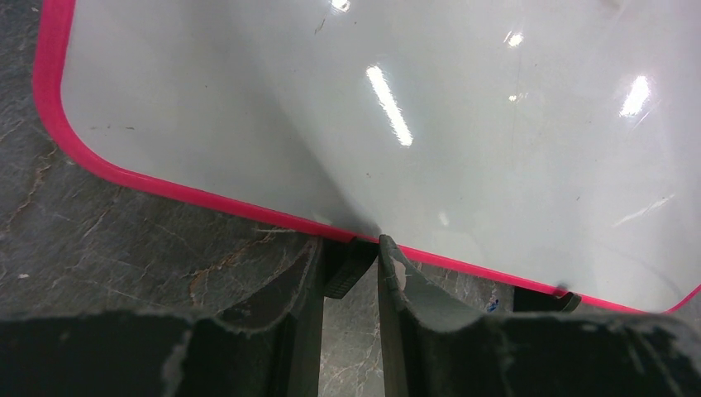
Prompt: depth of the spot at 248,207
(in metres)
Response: 0.136 metres.

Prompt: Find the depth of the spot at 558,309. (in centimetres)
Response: 21.2 centimetres.

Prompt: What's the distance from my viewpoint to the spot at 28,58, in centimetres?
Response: 12.1 centimetres.

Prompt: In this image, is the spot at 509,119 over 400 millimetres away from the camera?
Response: Nope.

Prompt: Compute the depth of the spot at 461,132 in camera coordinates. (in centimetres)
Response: 16.9 centimetres.

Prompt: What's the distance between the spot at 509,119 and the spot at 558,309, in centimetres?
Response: 12.0 centimetres.

